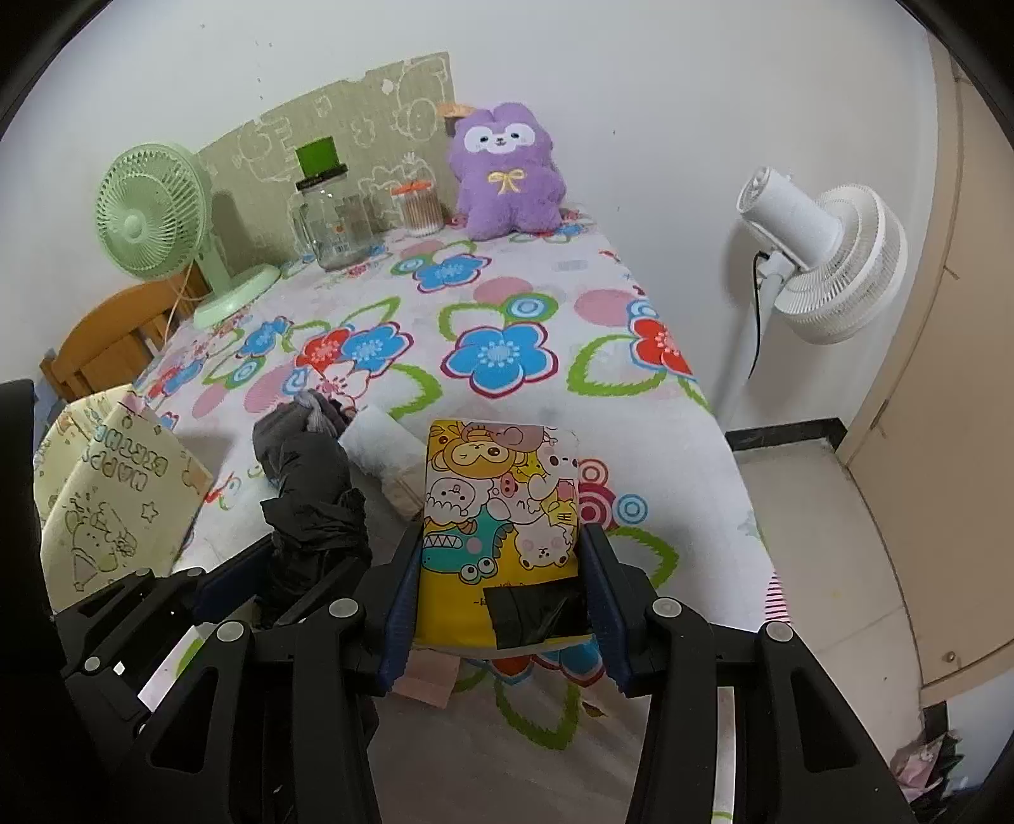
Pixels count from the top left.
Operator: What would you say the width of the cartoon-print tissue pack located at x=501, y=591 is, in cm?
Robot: 4
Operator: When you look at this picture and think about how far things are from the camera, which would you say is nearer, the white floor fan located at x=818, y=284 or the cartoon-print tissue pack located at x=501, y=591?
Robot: cartoon-print tissue pack
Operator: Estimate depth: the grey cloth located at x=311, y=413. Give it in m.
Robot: 0.20
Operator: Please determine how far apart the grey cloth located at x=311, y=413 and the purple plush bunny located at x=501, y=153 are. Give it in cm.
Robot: 40
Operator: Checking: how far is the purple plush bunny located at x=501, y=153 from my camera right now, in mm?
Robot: 389
